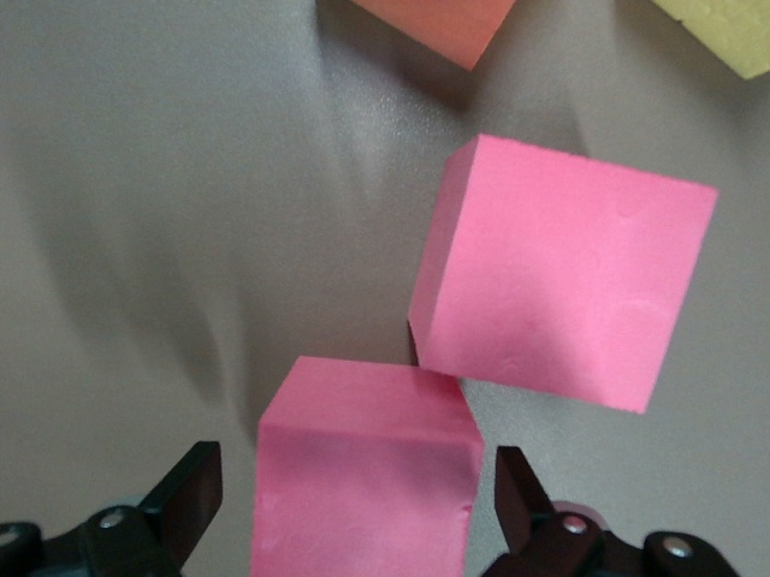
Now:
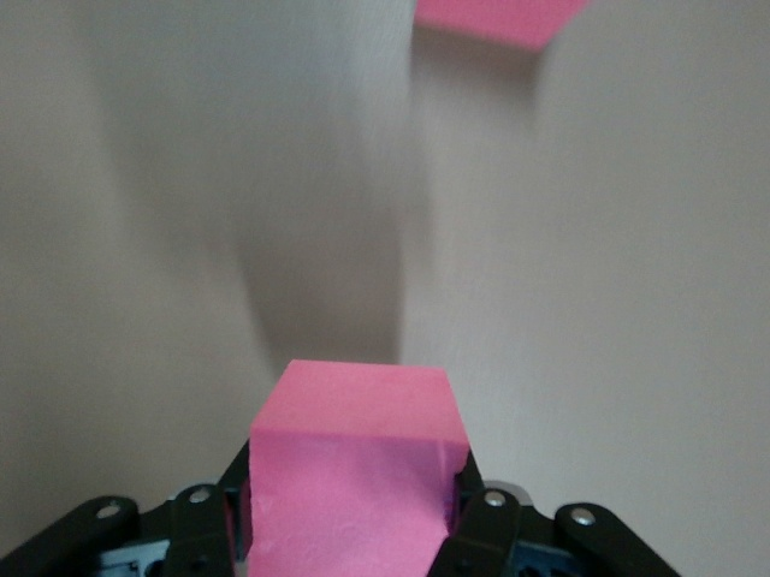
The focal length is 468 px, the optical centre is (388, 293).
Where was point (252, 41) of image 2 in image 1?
[239, 378]
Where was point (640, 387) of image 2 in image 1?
out of view
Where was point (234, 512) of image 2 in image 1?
on the gripper
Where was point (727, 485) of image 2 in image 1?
out of view
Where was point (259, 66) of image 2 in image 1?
[252, 404]
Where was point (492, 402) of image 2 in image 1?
out of view
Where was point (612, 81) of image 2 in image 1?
[674, 357]
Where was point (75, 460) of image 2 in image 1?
out of view
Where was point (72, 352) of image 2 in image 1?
out of view
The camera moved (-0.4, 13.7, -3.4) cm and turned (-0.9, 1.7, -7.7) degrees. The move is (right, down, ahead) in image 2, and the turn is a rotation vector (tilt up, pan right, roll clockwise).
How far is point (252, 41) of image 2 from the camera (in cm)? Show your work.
Same point in image 1: (239, 378)
Lens distortion: small
With the camera's turn undone = (239, 378) rotated by (0.9, -1.7, 7.7) degrees = (214, 349)
Parallax in y = 349 − 41 = 308 px
Pixels from centre = 349 − 293 = 56 px
Depth = (focal length × move down − pixels from centre × move ahead) / parallax = (468 × 13.7 − 56 × (-3.4)) / 308 = (6411.6 − (-190.4)) / 308 = 6602 / 308 = 21.4 cm
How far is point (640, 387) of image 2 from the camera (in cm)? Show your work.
Same point in image 1: out of view, so can't triangulate
Depth by eye ≈ 24.7 cm
